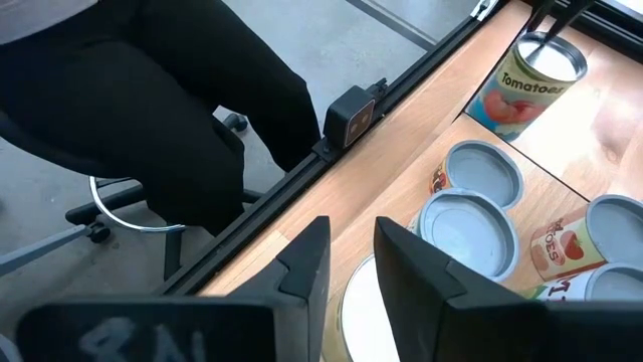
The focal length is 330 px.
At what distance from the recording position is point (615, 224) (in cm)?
22.7

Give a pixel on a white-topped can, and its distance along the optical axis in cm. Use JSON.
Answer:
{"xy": [361, 317], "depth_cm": 13.6}

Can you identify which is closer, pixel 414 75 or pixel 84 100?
pixel 414 75

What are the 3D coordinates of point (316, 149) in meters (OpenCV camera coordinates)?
(-0.004, -0.032, 0.339)

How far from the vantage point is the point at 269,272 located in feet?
0.222

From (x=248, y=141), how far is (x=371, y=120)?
3.094 feet

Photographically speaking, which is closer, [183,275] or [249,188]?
[183,275]

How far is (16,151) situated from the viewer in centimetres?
114.3

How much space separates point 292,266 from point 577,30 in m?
0.649

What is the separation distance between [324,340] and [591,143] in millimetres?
402

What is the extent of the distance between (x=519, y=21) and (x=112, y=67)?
64.5 centimetres

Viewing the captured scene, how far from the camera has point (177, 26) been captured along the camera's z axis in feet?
1.848

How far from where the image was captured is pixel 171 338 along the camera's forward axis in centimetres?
3.4

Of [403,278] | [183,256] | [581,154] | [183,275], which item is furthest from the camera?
[183,256]

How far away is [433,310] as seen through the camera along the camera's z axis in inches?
2.43

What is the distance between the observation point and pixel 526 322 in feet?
0.124

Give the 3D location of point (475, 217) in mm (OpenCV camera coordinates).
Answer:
(103, 25, 215)

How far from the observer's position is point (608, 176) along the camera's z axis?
0.369 meters
